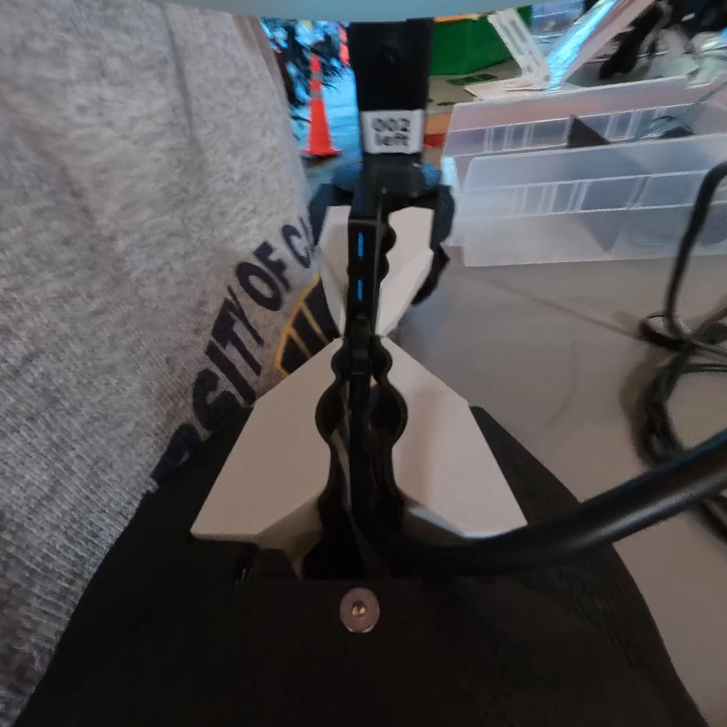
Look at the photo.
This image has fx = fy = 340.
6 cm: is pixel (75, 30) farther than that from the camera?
yes
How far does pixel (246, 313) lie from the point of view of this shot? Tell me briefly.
About 11.9 cm from the camera.
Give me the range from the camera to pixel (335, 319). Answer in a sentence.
It's 16.6 cm away.
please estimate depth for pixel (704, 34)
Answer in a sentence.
I'd estimate 86.2 cm.
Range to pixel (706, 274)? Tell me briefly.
About 30.2 cm from the camera.
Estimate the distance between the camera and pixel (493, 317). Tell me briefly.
About 29.4 cm from the camera.
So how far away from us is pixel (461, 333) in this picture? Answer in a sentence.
It's roughly 28.4 cm from the lens.
